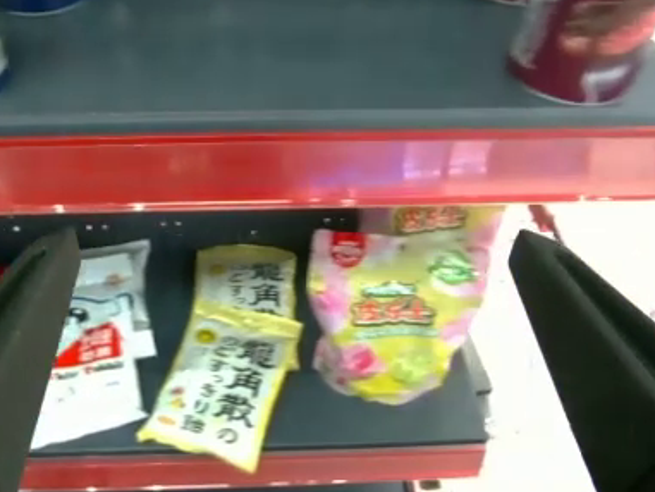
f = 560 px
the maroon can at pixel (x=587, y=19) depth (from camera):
30.0 cm.
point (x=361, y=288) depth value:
56.4 cm.
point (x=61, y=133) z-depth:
27.7 cm.
